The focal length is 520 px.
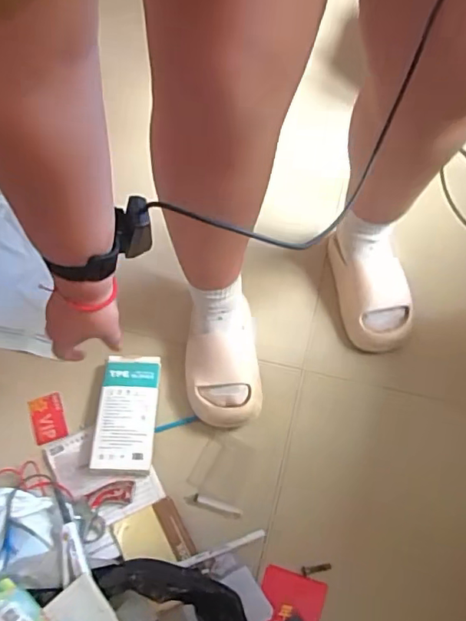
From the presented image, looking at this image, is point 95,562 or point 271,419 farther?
point 271,419

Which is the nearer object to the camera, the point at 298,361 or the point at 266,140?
the point at 266,140

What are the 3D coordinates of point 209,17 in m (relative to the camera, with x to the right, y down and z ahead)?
(-0.019, -0.234, 0.449)

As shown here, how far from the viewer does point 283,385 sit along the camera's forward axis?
886 millimetres

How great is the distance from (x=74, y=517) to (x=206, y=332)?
0.338 meters

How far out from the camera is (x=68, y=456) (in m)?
0.790

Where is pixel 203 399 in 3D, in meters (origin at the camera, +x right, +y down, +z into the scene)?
(-0.048, 0.144, 0.814)

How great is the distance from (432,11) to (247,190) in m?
0.245

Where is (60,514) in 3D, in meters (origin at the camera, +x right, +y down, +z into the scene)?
(-0.245, 0.291, 0.701)

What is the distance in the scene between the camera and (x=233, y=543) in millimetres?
710

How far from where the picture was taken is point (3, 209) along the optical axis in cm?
105.8

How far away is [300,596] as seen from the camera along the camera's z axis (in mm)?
693

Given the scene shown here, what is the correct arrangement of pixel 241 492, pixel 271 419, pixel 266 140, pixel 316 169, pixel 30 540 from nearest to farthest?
pixel 266 140 < pixel 30 540 < pixel 241 492 < pixel 271 419 < pixel 316 169

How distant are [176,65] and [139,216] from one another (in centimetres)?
13.2

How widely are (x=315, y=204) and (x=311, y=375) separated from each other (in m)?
0.377

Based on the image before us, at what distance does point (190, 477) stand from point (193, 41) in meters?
0.577

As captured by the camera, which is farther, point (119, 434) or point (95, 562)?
point (119, 434)

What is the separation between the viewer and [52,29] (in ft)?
1.063

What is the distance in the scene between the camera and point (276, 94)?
0.519 metres

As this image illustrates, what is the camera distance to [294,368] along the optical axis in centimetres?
90.4

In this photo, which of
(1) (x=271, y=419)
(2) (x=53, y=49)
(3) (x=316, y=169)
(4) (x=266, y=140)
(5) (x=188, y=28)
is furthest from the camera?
(3) (x=316, y=169)

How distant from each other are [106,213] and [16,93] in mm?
138

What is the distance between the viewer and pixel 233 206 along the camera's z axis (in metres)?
0.639
